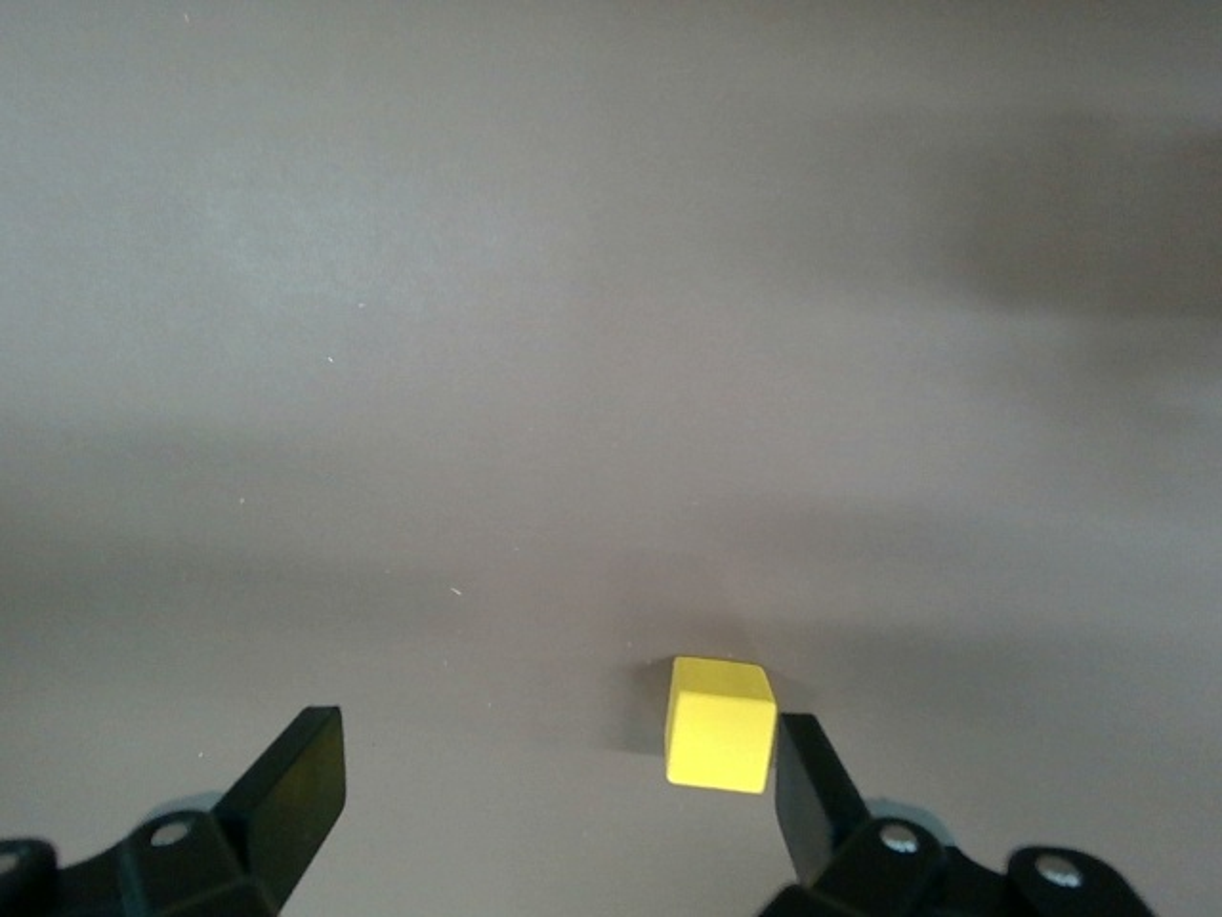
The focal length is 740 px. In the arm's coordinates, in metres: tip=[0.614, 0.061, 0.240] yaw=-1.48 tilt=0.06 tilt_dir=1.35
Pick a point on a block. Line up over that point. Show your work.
Block: at (720, 723)
Going straight down, the gripper lands at: (618, 527)
Offset right in the image ≈ 0.051 m
Offset up in the image ≈ -0.088 m
Image right, in the arm's axes = (cos(yaw), sin(yaw)) = (cos(-1.48), sin(-1.48)) = (0.091, -0.996)
Image up, in the arm's axes = (-sin(yaw), cos(yaw)) = (0.996, 0.091)
Move = offset right · image right + offset up · image up = 0.051 · (0.091, -0.996) + (-0.088) · (0.996, 0.091) = (-0.083, -0.059) m
Target = tip + move = (0.614, 0.061) + (-0.083, -0.059) = (0.531, 0.002) m
Length of the move = √((-0.083)² + (-0.059)²) = 0.102 m
Lined up before the move (within 0.02 m)? 0.102 ≥ 0.02, so no
